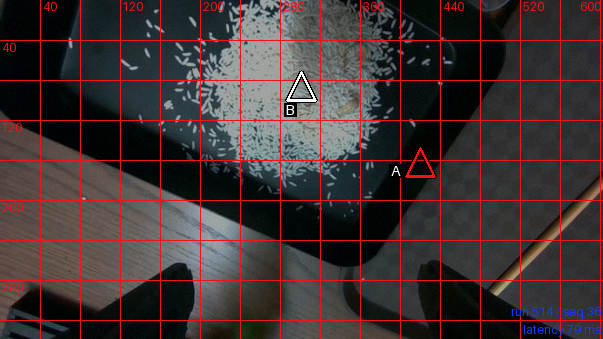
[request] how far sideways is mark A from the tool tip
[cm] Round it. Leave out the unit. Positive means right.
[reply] +9
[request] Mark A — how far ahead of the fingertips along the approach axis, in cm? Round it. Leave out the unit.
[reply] 13
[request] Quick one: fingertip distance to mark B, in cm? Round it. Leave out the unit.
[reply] 16
